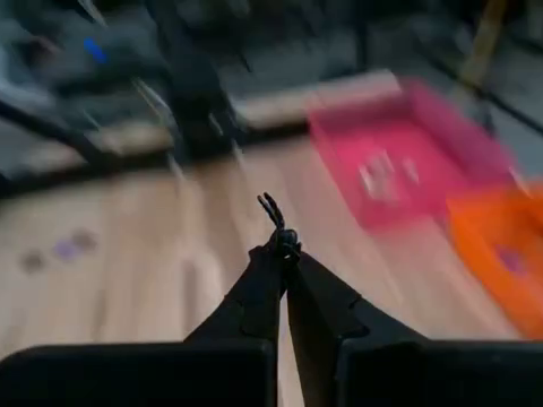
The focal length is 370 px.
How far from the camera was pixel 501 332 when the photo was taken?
0.34 metres

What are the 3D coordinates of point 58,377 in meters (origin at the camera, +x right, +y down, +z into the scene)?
(-0.020, 0.017, 0.034)

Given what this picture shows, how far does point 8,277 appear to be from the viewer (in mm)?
459

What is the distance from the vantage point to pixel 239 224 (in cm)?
48.8

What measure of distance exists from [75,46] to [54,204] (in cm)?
67.5

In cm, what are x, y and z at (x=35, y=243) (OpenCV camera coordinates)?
(-33.6, 5.7, 50.3)

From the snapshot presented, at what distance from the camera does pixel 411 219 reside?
44.8 cm

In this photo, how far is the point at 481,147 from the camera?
47.2 cm

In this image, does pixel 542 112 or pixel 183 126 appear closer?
pixel 183 126

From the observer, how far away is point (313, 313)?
0.240ft

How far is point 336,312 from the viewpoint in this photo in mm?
69

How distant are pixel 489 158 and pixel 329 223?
0.687 ft

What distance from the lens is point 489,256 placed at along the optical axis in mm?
348

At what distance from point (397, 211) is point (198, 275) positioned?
24.4 centimetres

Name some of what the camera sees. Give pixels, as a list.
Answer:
- small black trinket (272, 215)

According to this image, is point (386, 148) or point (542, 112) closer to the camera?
point (386, 148)

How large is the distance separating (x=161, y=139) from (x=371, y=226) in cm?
41.4

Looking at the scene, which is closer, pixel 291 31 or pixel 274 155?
pixel 274 155
